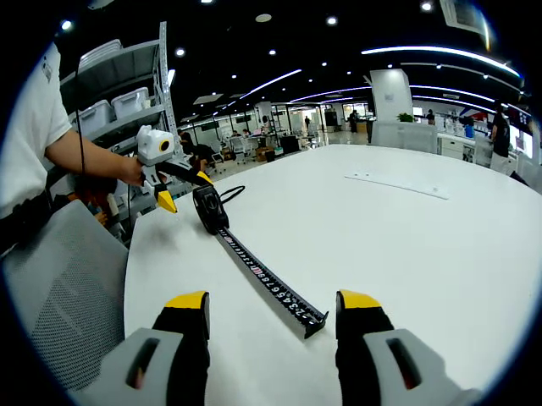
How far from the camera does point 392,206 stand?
284 mm

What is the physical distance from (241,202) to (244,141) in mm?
4557

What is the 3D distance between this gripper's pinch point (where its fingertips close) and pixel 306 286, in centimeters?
6.7

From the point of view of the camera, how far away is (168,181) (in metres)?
1.134

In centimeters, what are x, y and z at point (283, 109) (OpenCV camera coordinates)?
(31.3, -324.1, 519.6)

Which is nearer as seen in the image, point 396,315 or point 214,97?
point 396,315

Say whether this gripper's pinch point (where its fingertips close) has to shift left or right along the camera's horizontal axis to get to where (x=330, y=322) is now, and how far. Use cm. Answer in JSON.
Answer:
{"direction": "right", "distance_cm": 4.8}

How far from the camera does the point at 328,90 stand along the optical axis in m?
4.752

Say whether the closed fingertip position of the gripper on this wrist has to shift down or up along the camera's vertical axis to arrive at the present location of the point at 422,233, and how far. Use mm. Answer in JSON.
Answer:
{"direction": "up", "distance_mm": 24}

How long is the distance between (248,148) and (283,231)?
186.60 inches

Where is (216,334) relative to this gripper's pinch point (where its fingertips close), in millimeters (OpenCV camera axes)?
(-60, 62, 12)

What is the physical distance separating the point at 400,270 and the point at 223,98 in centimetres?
617.4

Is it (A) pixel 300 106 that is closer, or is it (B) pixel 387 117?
(B) pixel 387 117

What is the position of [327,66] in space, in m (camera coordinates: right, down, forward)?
(1.484, -3.950, 3.627)

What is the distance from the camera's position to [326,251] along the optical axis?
22.5 centimetres

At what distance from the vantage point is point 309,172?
561 mm

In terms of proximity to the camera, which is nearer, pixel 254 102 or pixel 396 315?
pixel 396 315

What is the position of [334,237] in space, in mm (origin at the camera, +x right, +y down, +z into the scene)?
(87, 41, 247)

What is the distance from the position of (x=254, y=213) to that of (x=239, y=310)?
0.225m

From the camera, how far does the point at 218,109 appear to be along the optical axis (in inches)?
198.54

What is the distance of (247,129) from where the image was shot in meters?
5.293

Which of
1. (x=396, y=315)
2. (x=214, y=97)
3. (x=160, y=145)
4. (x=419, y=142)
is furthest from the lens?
(x=214, y=97)

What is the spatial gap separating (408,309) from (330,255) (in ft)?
0.397

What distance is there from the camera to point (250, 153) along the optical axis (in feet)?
15.637

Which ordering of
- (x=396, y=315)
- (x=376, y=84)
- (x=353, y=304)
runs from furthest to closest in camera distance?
1. (x=376, y=84)
2. (x=396, y=315)
3. (x=353, y=304)

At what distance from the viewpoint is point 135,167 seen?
0.978 ft

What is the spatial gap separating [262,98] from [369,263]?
6.366 m
